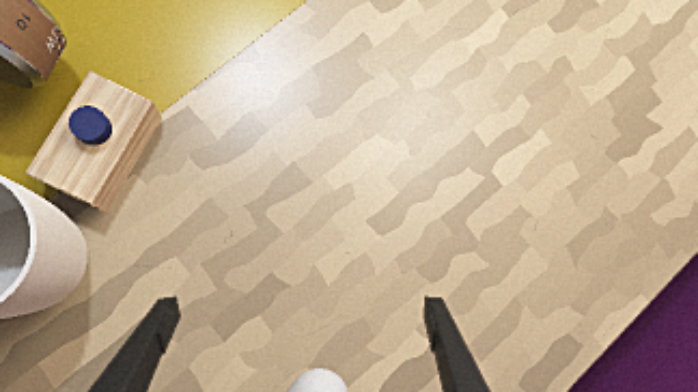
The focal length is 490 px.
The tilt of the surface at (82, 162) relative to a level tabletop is 0°.
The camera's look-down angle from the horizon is 75°.
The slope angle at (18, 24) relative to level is 61°.
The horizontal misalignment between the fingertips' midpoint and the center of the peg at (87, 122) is 15 cm.
